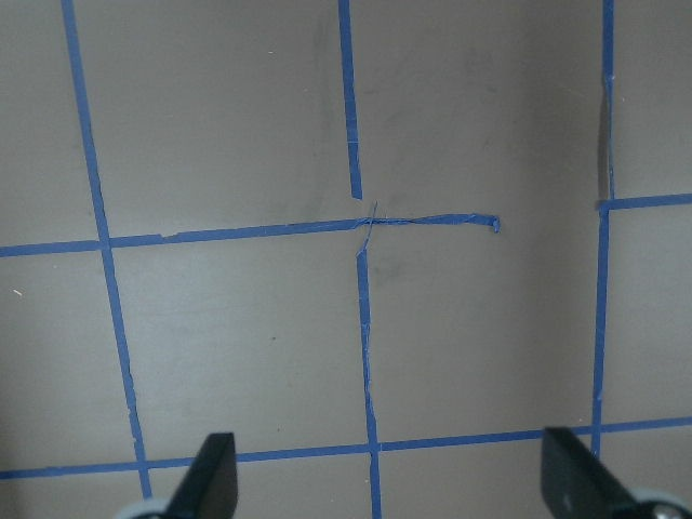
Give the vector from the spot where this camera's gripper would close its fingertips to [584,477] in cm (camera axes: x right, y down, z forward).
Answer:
(4.4, -0.6, -4.2)

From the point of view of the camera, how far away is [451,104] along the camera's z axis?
46.1cm

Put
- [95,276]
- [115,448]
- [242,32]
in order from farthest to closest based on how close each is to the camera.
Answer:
[115,448]
[95,276]
[242,32]

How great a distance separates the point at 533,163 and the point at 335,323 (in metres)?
0.244

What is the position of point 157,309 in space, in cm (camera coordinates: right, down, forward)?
(-18.7, 4.8, 49.4)

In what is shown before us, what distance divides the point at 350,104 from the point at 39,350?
391mm

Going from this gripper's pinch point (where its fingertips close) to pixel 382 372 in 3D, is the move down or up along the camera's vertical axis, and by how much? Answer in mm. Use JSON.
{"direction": "down", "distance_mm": 56}

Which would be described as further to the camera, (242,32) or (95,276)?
(95,276)

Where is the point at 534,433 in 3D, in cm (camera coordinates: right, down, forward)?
(19.7, 18.1, 52.8)

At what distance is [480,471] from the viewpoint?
0.536m

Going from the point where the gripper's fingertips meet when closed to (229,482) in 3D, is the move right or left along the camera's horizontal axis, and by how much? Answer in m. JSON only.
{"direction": "left", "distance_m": 0.045}

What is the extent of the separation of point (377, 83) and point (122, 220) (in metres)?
0.271

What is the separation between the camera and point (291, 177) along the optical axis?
0.472 metres

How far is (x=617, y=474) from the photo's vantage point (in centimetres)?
54.0

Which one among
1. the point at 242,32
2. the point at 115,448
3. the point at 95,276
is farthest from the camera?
the point at 115,448

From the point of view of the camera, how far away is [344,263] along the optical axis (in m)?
0.489

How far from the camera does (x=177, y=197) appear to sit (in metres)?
0.473

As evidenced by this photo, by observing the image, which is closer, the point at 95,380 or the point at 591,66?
the point at 591,66

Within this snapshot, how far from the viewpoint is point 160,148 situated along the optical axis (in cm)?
46.4

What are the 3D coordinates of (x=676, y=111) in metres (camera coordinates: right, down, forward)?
(0.307, -0.139, 0.466)

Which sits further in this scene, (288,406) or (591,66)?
(288,406)

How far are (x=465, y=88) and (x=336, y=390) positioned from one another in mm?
319

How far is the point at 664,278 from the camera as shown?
1.633ft

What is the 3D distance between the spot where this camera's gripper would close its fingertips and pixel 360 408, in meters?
0.371

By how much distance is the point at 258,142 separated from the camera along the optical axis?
0.465 metres

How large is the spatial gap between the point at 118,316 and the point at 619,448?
1.761 ft

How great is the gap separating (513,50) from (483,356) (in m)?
0.293
